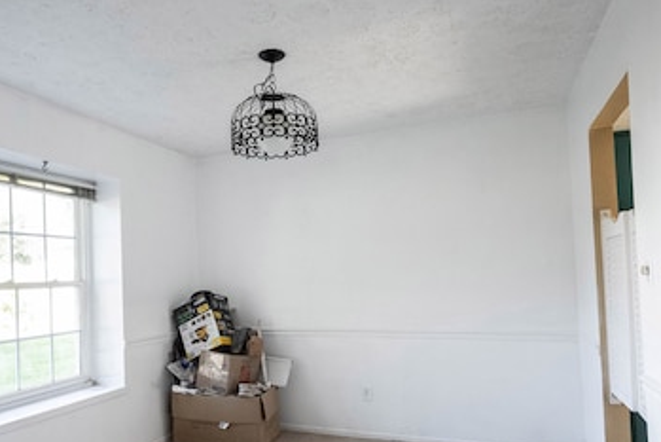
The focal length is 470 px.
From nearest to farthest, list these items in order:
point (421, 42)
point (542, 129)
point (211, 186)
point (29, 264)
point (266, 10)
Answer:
point (266, 10)
point (421, 42)
point (29, 264)
point (542, 129)
point (211, 186)

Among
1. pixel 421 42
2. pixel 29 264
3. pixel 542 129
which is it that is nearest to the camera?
pixel 421 42

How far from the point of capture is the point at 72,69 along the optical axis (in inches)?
100

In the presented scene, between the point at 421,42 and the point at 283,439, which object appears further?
the point at 283,439

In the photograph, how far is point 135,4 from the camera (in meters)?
2.03

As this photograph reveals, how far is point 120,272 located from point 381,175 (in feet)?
7.15

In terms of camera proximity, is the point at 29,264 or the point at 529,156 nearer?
the point at 29,264

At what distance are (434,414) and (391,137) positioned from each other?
223 centimetres

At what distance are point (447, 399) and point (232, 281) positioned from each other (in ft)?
6.86

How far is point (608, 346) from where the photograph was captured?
2633mm

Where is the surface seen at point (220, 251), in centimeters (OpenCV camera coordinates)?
(-103, 30, 431)

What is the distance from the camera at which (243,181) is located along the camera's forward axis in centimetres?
431

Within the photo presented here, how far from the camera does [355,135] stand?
4.03m

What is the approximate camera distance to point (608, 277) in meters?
2.65

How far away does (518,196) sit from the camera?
3.64m

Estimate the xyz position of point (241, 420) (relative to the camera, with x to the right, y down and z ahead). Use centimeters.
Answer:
(-69, 153, 345)

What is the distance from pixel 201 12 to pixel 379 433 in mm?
3245

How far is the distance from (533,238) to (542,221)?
14cm

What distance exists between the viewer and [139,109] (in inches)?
125

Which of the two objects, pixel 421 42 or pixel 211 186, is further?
pixel 211 186

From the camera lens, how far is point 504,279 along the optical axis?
3.61 m

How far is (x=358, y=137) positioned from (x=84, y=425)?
2.97 meters

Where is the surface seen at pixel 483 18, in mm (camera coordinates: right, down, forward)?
(697, -923, 2348)
